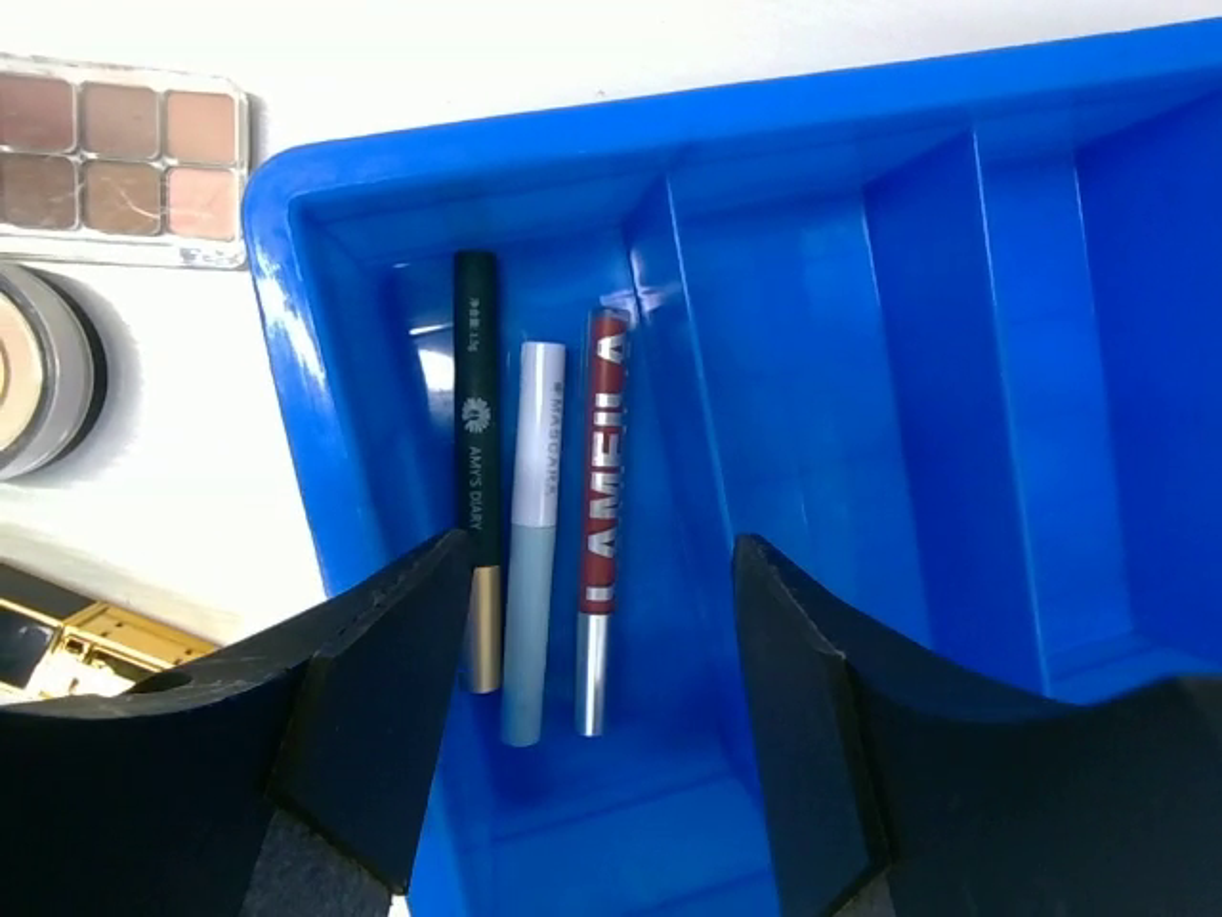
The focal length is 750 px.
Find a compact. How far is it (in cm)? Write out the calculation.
Position in the image: (52, 358)
Edges: (53, 289), (53, 461)
Span in pixels = 461 - 289 = 172 px
Physical span ≈ 4.7 cm
Distance = focal length · physical span / span in pixels = 750 · 4.7 / 172 = 20.5 cm
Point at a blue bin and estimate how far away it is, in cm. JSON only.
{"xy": [923, 285], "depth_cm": 22.7}
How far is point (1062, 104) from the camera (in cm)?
18.7
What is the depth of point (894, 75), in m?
0.163
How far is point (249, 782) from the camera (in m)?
0.066
